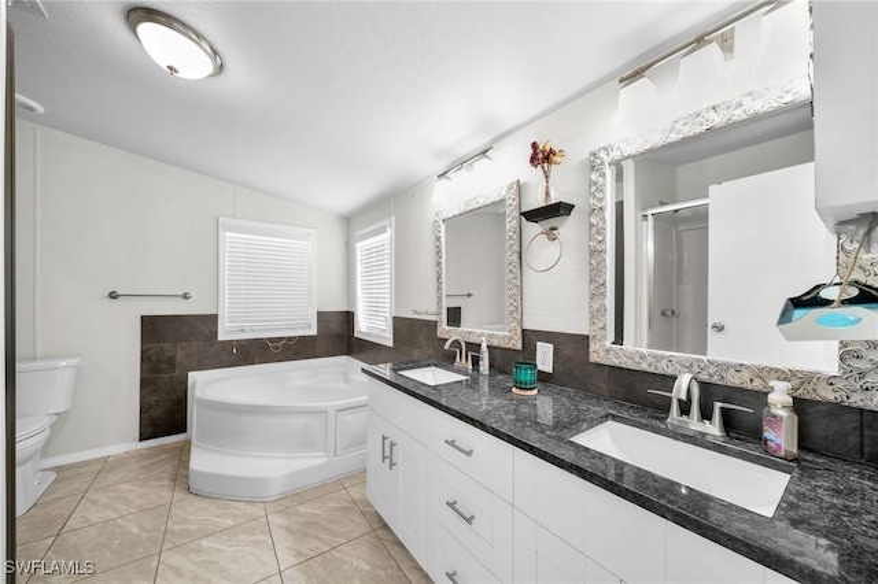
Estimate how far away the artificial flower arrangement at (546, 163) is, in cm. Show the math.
Edges: (563, 150), (544, 180)
Physical size ≈ 16.9 cm
Apparent size = √((563 − 544)² + (180 − 150)²) = 36 px
Focal length ≈ 350 px
Distance = focal length × physical size / apparent size = 350 × 16.9 / 36 = 164.3 cm
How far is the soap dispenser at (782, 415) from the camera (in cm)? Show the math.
Edges: (780, 380), (780, 458)
Physical size ≈ 20.5 cm
Apparent size = 458 − 380 = 78 px
Distance = focal length × physical size / apparent size = 350 × 20.5 / 78 = 92.0 cm
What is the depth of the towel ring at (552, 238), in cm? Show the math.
Edges: (543, 228), (542, 273)
Physical size ≈ 21.7 cm
Apparent size = √((543 − 542)² + (273 − 228)²) = 45 px
Distance = focal length × physical size / apparent size = 350 × 21.7 / 45 = 168.8 cm
